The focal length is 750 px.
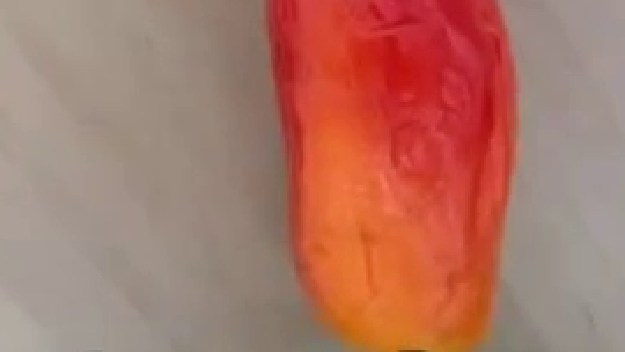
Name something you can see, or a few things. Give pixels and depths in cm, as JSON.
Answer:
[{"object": "long red-orange fruit", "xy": [394, 126], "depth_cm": 16.8}]

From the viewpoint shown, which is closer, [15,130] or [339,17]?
[339,17]

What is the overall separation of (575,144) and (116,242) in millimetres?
138

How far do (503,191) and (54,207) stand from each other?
137 millimetres

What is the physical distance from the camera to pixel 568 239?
23.0 cm

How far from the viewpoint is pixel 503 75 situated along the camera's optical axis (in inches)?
6.83

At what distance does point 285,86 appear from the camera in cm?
17.2

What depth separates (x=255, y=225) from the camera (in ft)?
0.761

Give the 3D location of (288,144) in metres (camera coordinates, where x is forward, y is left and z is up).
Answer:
(0.176, 0.006, 0.007)

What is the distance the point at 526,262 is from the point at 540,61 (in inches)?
2.36

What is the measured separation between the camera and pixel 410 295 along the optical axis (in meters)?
0.183

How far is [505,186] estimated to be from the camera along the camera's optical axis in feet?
0.590

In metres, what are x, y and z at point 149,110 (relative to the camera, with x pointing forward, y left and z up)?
(0.219, 0.049, 0.020)

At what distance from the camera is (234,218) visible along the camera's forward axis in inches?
9.12

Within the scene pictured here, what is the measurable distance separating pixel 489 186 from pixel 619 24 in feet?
0.204

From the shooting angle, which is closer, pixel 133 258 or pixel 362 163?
pixel 362 163

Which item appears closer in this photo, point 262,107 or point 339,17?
point 339,17

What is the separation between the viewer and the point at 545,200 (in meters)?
0.226
